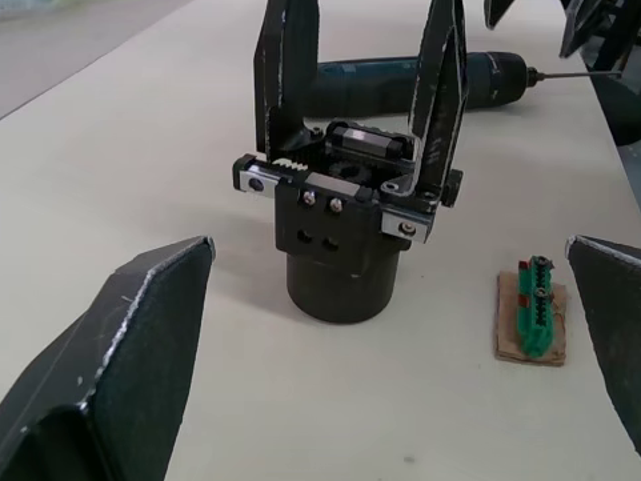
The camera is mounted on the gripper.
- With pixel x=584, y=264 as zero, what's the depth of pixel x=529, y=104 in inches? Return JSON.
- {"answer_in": 11.8}
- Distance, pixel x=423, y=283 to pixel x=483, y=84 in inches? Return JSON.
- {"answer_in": 7.4}
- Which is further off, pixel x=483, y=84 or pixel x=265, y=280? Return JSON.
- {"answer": "pixel x=483, y=84"}
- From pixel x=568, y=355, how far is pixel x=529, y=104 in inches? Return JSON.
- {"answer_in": 9.6}
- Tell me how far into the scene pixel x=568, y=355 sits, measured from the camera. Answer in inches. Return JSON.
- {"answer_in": 8.1}
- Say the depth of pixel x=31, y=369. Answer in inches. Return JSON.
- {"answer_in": 2.6}
